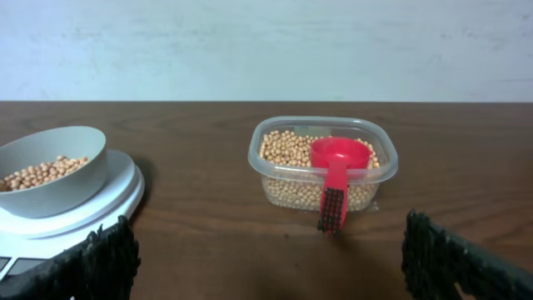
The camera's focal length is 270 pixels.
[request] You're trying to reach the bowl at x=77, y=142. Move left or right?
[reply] left
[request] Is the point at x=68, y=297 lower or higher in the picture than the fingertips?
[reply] Lower.
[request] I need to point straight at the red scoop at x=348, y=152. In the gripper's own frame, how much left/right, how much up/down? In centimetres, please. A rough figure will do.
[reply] 10 to the right, 6 down
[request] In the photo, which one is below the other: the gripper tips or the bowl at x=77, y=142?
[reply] The gripper tips.
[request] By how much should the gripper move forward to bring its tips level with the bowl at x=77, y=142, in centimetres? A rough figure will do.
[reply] 23
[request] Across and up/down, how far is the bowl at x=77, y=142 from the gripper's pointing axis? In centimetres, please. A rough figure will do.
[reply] 24 to the left, 6 down
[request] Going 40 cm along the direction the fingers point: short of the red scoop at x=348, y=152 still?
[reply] No.
